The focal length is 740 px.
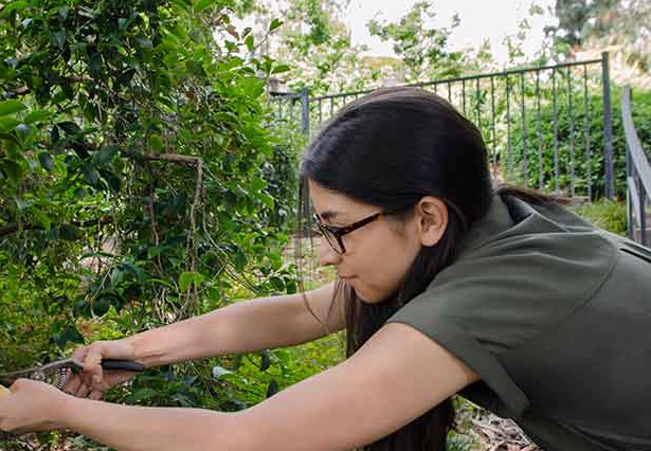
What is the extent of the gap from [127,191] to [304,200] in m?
0.58

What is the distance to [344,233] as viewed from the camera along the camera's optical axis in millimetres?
1478

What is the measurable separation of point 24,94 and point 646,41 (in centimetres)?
2426

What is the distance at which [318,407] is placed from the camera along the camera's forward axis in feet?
4.10

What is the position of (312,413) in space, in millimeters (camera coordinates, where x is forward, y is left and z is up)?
(1249, 22, -321)

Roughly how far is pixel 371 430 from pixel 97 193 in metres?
1.38

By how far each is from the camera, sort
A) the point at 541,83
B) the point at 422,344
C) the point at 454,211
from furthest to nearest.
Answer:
the point at 541,83
the point at 454,211
the point at 422,344

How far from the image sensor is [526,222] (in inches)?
58.3

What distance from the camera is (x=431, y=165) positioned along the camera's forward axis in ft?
4.72

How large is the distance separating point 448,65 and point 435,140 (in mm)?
12013

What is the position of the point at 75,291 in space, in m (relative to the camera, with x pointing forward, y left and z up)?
(2.37, 0.82, -0.22)

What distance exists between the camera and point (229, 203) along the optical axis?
6.75 ft

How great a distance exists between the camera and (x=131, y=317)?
6.58 ft

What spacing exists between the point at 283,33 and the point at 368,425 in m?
15.4

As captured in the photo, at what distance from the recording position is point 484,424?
4313 mm

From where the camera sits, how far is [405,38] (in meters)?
13.2

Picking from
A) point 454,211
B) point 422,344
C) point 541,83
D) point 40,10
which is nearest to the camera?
point 422,344

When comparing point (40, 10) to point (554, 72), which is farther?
point (554, 72)

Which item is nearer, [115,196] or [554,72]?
[115,196]

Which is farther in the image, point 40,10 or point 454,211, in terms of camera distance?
point 40,10

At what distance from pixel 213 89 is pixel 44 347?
3.55 feet

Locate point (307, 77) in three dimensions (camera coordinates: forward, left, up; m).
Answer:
(13.64, 0.34, 2.68)

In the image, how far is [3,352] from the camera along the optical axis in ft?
8.78
